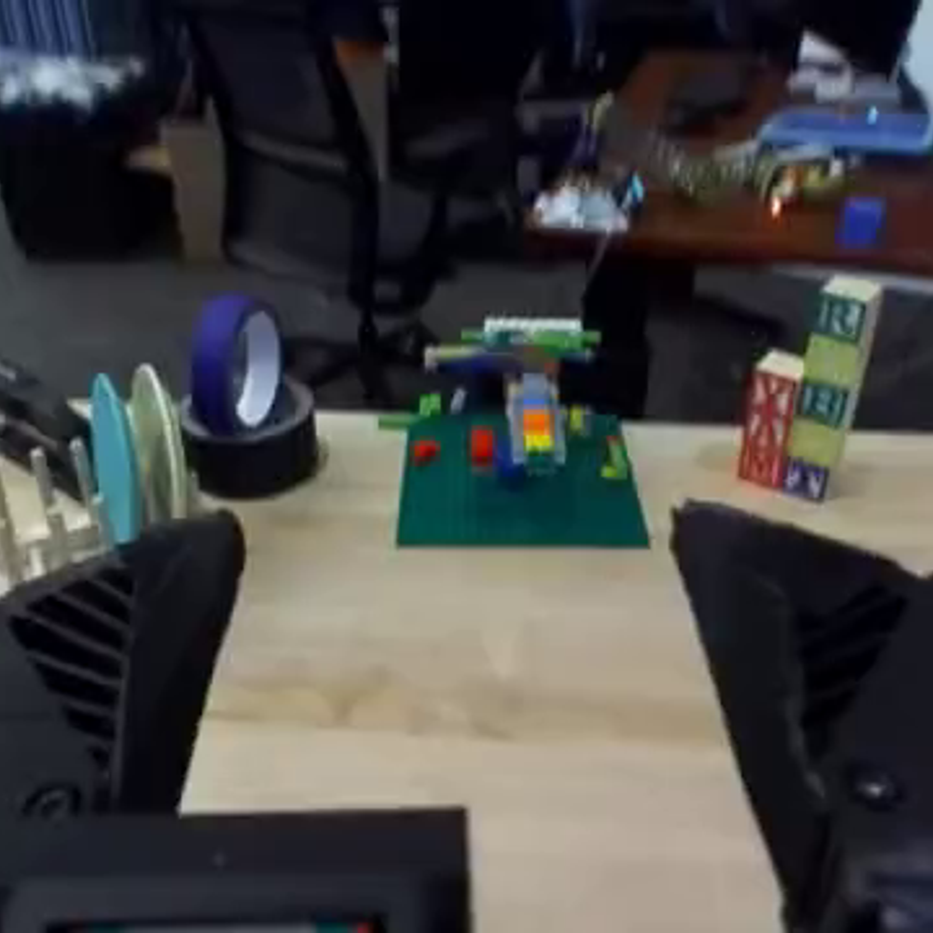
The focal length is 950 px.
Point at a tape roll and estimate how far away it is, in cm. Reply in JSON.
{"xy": [237, 335], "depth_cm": 59.5}
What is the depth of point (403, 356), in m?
2.447
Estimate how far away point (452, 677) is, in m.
0.501
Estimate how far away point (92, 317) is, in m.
3.005
